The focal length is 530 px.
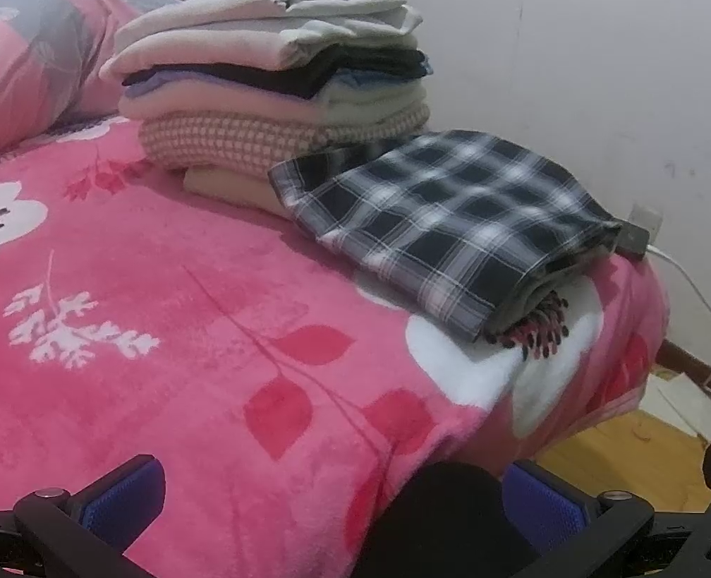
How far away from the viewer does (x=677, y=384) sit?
3.698ft

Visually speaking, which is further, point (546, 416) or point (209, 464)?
point (546, 416)

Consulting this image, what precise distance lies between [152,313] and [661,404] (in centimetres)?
113.7

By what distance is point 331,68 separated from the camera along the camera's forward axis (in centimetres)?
43.4

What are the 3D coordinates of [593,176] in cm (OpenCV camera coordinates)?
(60.7, -29.6, 124.1)

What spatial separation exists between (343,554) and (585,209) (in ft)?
1.217

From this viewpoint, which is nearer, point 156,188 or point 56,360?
point 56,360

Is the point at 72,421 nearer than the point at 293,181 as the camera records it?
Yes

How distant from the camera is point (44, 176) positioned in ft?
2.011

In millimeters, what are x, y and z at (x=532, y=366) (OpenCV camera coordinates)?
(138, 58, 391)

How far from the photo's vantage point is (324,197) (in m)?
0.455

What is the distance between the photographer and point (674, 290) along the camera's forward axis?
115.5cm

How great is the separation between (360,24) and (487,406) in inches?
14.50

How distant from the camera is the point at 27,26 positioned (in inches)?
25.00

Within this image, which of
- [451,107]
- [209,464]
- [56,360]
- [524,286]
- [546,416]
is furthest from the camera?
[451,107]

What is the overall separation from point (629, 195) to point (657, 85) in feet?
0.945

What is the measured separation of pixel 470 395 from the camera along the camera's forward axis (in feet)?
1.118

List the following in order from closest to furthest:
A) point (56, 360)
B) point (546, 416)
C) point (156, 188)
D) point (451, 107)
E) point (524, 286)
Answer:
point (56, 360) < point (524, 286) < point (546, 416) < point (156, 188) < point (451, 107)

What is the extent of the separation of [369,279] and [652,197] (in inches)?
40.45

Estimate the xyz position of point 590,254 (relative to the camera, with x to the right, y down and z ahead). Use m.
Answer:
(0.213, -0.035, 0.448)

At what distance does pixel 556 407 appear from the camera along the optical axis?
0.428 metres

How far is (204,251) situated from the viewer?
0.467 metres

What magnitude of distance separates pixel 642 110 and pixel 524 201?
3.019 ft
